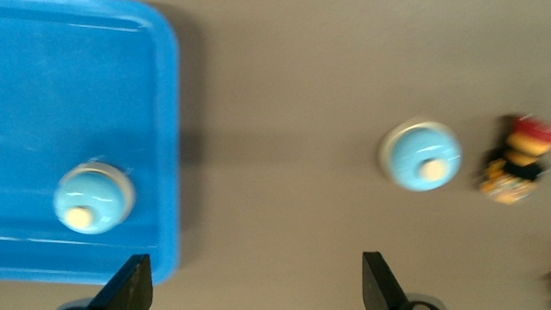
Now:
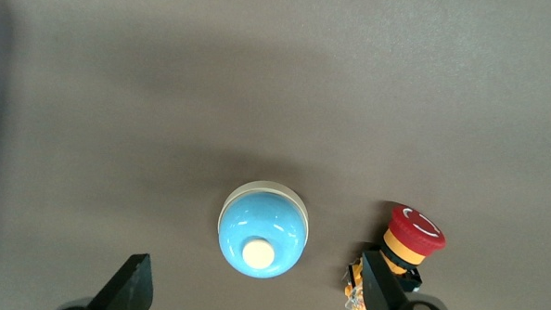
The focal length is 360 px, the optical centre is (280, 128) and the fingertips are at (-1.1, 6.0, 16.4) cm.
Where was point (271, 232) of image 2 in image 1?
[437, 153]
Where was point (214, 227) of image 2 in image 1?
[376, 164]
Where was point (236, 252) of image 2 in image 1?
[414, 174]
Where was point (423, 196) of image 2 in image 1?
[536, 104]
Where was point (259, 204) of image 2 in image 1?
[421, 136]
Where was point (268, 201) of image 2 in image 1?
[427, 133]
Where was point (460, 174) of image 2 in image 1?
out of view
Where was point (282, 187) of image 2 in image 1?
[430, 121]
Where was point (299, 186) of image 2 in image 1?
[439, 117]
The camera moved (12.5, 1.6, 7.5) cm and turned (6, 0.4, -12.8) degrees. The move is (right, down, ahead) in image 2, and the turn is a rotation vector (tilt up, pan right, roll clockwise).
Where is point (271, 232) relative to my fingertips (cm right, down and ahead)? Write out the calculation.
Match in image 1: (437, 153)
Lens distortion: small
Corrected for the turn = (437, 153) rotated by (-6, -0.4, 12.8) degrees = (423, 225)
Shift in x = 423 - 271 = 152 px
Pixels from centre = 423 - 280 = 143 px
Depth = (focal length · move right - pixels from centre · move ahead) / shift = (360 · 12.5 - 143 · 7.5) / 152 = (4500 - 1072.5) / 152 = 3427.5 / 152 = 22.5 cm
Right of the camera = (x - centre x) · depth / focal length = (271 - 280) · 22.5 / 360 = -0.6 cm
Down from the camera = (y - centre y) · depth / focal length = (232 - 128) · 22.5 / 360 = 6.5 cm
Offset = (right, down, depth) - fingertips = (-0.6, 6.5, 22.5) - (-1.1, 6.0, 16.4) = (0.5, 0.5, 6.1) cm
Is that point where the fingertips would close? no
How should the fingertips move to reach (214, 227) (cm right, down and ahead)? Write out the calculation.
Match in image 1: (376, 164)
Lens distortion: small
Corrected for the turn = (376, 164) rotated by (-6, -0.4, 12.8) degrees = (360, 223)
Shift in x = 360 - 214 = 146 px
Pixels from centre = 360 - 280 = 80 px
Depth = (focal length · move right - pixels from centre · move ahead) / shift = (360 · 12.5 - 80 · 7.5) / 146 = (4500 - 600) / 146 = 3900 / 146 = 26.7 cm
Right of the camera = (x - centre x) · depth / focal length = (214 - 280) · 26.7 / 360 = -4.9 cm
Down from the camera = (y - centre y) · depth / focal length = (227 - 128) · 26.7 / 360 = 7.3 cm
Offset = (right, down, depth) - fingertips = (-4.9, 7.3, 26.7) - (-1.1, 6.0, 16.4) = (-3.8, 1.3, 10.3) cm
Is that point where the fingertips would close? no
